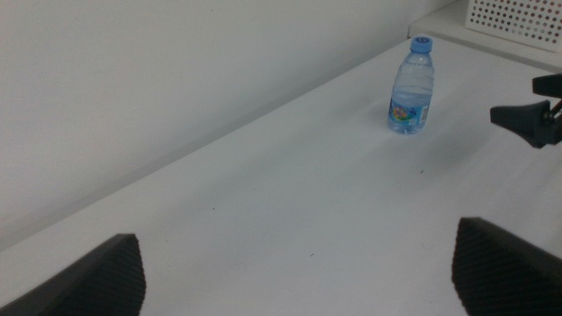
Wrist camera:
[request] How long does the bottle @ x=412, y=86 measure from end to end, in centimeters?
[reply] ~15.7 centimeters.
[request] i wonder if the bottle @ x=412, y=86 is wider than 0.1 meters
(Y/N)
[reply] N.
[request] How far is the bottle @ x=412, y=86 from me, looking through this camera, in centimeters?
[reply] ~64.8 centimeters.
